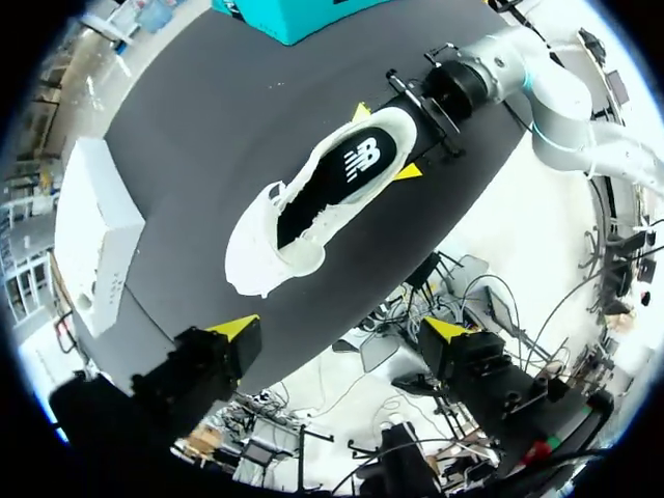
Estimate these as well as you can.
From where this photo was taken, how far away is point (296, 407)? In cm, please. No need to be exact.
133 cm

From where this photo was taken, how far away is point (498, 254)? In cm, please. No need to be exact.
114 cm

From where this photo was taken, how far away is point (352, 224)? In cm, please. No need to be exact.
31 cm

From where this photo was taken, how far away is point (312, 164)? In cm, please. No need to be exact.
20 cm

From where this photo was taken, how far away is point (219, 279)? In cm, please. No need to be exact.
32 cm

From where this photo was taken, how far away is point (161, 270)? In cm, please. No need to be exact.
31 cm

